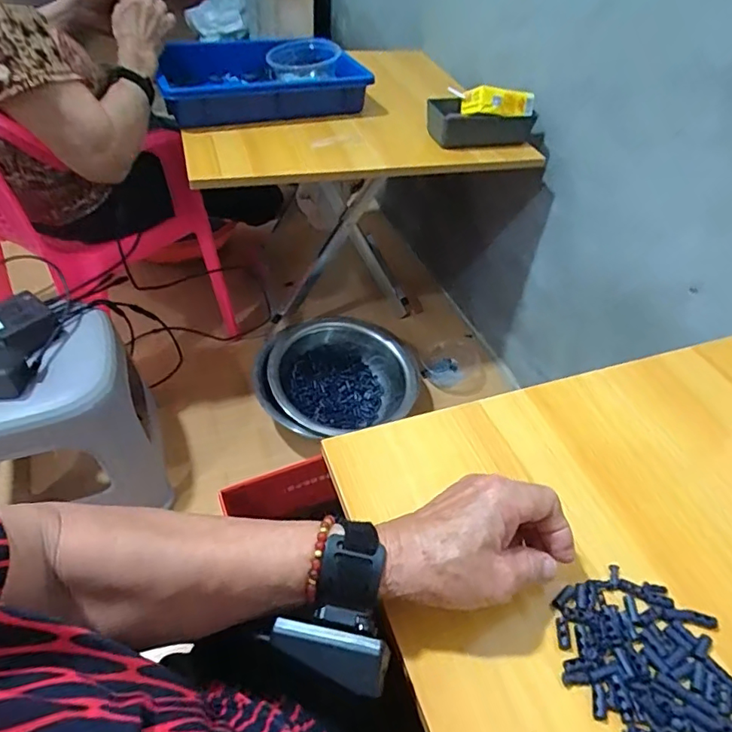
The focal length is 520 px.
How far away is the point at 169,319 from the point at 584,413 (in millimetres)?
1001

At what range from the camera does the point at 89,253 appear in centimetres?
93.2

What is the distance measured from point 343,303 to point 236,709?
1.16 metres

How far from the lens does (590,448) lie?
18.37 inches

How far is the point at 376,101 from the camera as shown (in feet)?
3.19

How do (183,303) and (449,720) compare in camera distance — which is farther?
(183,303)

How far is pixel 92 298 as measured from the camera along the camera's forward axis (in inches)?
35.09

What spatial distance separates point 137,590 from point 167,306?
100.9cm

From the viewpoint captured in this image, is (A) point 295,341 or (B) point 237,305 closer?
(A) point 295,341

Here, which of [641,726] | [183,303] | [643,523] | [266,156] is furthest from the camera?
[183,303]

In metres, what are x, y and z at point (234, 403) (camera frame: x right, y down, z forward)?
(-0.285, 0.081, 1.123)

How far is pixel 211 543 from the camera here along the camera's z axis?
1.001ft

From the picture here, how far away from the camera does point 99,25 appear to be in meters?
0.83

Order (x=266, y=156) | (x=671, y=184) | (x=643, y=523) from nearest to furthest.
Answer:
(x=643, y=523), (x=671, y=184), (x=266, y=156)

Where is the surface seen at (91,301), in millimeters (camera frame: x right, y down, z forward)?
(-467, -109, 880)

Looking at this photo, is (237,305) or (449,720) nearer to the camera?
(449,720)

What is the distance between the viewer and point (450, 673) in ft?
1.09

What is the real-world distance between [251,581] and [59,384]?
58.3 cm

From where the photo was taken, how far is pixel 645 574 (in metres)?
0.39

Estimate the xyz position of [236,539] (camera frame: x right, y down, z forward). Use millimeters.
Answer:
(-77, 103, 309)

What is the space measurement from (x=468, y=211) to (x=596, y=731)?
53.58 inches

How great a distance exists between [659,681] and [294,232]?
4.307ft

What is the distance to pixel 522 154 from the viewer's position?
0.91 metres
